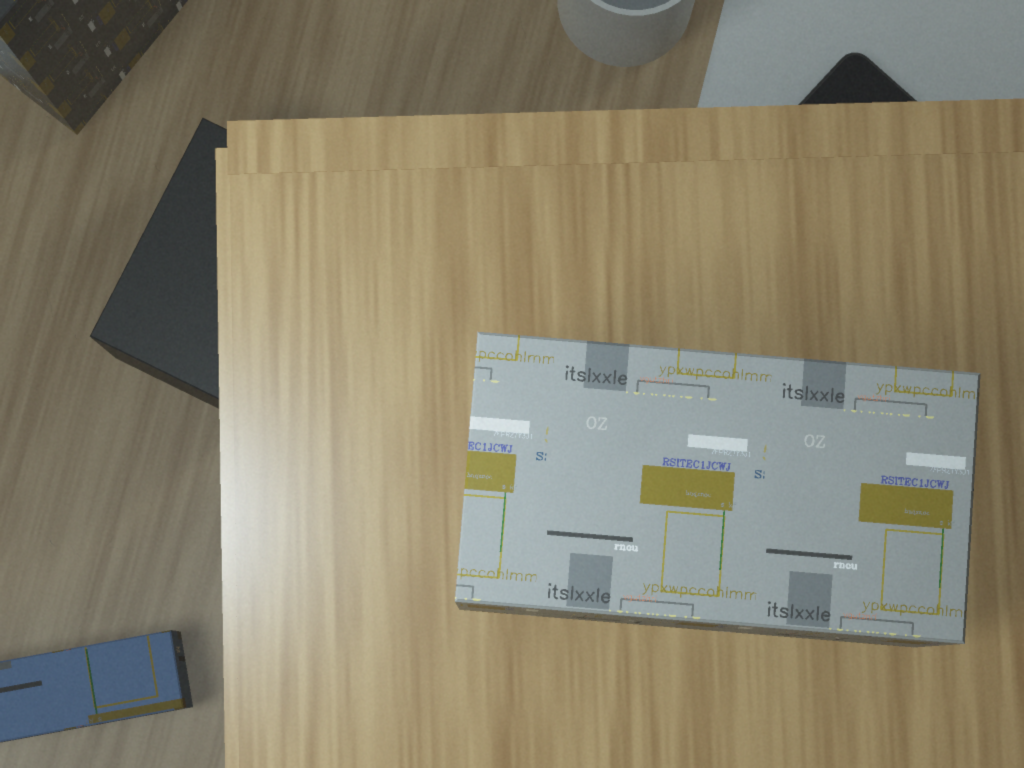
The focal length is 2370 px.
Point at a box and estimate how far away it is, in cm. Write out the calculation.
Pixel: (718, 491)
Endpoints: (466, 470), (971, 512)
Apparent size = √((971 − 466)² + (512 − 470)²) = 507 px
Real size ≈ 13.0 cm
Distance from the camera = focal length × real size / apparent size = 2370 × 13.0 / 507 = 60.8 cm
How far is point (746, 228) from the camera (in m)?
0.695
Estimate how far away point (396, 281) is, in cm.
69.2
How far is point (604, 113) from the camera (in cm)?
69.8
